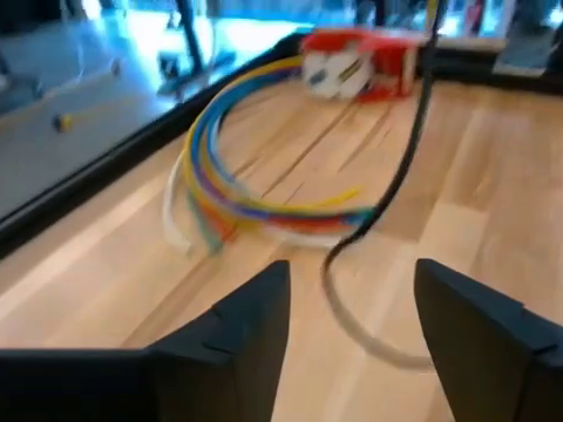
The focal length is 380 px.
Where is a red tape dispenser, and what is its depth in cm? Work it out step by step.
Position in the image: (359, 60)
Edges: (304, 59), (414, 70)
Size in pixels = √((414 - 304)² + (70 - 59)²) = 111 px
Physical size ≈ 12.6 cm
Depth = focal length · physical size / size in pixels = 380 · 12.6 / 111 = 43.1 cm
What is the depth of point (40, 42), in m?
3.724
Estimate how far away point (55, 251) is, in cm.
28.7
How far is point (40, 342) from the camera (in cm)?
22.7
